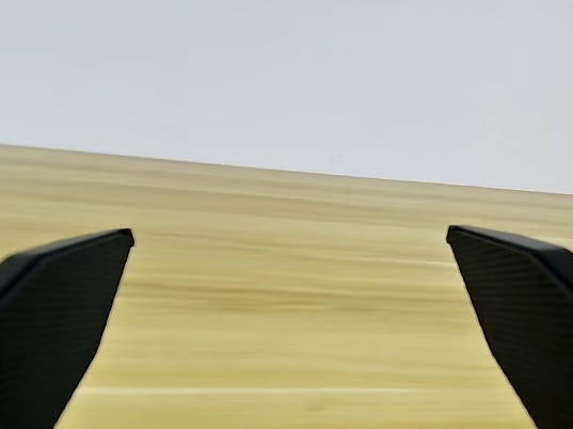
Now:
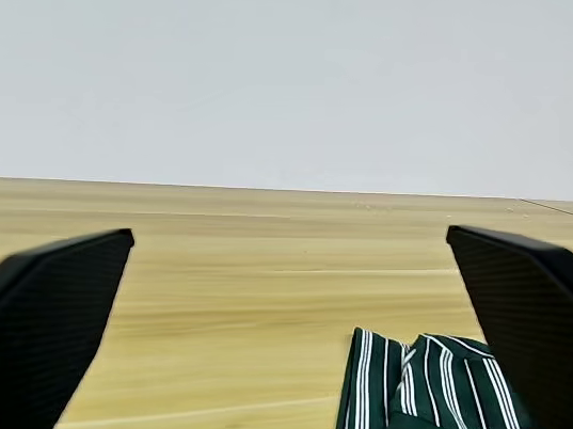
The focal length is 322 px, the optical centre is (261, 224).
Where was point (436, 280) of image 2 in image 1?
hidden
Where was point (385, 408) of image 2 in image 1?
moved
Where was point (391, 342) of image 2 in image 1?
moved
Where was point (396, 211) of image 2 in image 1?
[455, 202]
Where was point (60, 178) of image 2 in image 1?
[113, 152]
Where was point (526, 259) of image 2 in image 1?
on the gripper
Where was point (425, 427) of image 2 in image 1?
moved
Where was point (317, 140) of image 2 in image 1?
[373, 122]
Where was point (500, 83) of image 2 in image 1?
out of view
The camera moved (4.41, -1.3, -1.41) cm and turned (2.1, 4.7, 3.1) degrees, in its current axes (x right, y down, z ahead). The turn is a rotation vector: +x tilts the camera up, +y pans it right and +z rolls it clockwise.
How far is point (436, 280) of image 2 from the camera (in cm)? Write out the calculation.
Match in image 1: hidden, so can't triangulate
Estimated depth ≈ 43.2 cm
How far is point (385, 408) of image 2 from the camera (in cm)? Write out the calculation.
Match in image 1: it moved, so can't triangulate
Estimated depth ≈ 23.3 cm
